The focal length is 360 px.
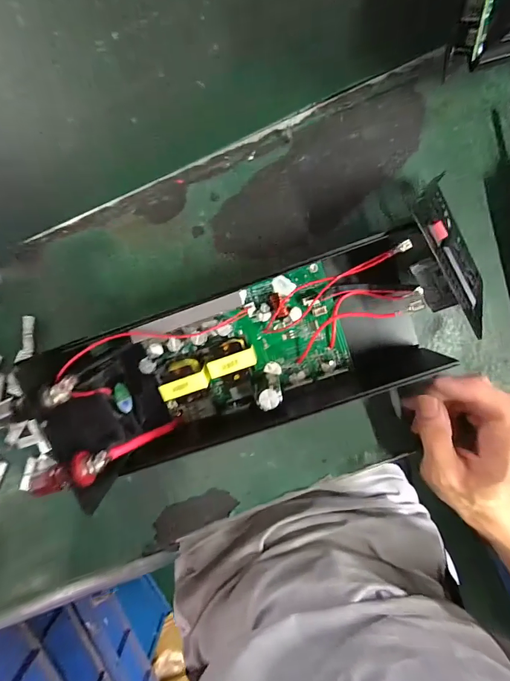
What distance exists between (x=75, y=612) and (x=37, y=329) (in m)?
0.73

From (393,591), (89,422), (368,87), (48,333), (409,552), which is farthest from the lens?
(409,552)

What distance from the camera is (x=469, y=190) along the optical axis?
0.27m

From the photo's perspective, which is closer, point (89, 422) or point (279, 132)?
point (89, 422)

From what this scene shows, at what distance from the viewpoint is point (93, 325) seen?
0.974ft

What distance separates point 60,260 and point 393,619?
0.42m

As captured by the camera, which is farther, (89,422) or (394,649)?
(394,649)

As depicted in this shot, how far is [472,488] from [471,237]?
0.607ft

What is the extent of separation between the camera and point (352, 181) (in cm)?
27.4

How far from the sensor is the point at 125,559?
1.082 feet

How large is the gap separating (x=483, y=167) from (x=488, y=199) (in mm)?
23

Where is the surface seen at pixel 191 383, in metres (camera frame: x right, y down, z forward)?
(-0.045, 0.031, 0.258)

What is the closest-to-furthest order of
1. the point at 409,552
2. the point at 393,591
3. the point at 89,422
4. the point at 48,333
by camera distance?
the point at 89,422
the point at 48,333
the point at 393,591
the point at 409,552

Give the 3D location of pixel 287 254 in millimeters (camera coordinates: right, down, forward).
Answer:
(26, -68, 285)

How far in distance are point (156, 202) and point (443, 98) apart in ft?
0.74

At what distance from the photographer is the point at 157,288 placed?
0.29 meters

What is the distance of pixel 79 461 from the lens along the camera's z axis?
21.2 cm

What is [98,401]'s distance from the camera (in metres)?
0.24

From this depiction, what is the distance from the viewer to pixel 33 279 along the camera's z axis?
0.957ft

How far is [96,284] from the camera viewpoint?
0.29 m

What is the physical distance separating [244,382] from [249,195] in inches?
5.64

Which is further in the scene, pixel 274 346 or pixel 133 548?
pixel 133 548

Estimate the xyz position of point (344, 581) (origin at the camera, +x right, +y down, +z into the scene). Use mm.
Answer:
(85, 230, 344)
